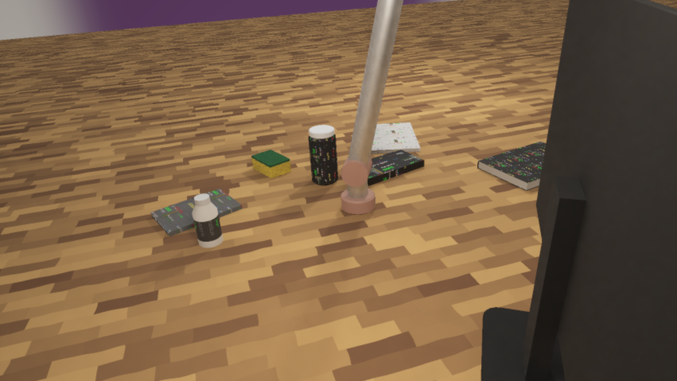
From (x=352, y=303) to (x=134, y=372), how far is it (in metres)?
0.341

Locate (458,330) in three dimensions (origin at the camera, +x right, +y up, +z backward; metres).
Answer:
(0.183, -0.213, -0.685)

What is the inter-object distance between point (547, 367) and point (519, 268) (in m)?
0.264

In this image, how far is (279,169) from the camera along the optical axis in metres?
1.211

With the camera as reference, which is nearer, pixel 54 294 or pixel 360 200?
pixel 54 294

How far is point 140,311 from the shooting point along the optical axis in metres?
0.763

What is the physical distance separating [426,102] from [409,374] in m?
1.312

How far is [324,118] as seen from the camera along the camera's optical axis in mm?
1650

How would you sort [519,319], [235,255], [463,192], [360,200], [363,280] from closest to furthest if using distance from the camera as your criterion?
[519,319], [363,280], [235,255], [360,200], [463,192]

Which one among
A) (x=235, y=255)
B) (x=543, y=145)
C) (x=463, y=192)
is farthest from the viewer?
(x=543, y=145)

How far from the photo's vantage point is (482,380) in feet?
1.941

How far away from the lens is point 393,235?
930 millimetres

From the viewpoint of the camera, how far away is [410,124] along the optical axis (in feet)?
4.941

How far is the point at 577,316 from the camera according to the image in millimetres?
460

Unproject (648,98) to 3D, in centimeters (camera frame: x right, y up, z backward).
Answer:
(21.9, 6.5, -31.7)

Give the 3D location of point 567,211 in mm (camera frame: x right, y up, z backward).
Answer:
(239, -21, -469)

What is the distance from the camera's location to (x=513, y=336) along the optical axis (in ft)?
2.149

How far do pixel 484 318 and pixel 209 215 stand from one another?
21.35 inches

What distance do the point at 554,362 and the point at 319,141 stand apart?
68.5 cm

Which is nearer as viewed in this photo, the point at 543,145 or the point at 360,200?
the point at 360,200

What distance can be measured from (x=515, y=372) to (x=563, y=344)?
0.115 m

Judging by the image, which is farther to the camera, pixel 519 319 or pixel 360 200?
pixel 360 200

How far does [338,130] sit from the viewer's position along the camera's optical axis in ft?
4.982
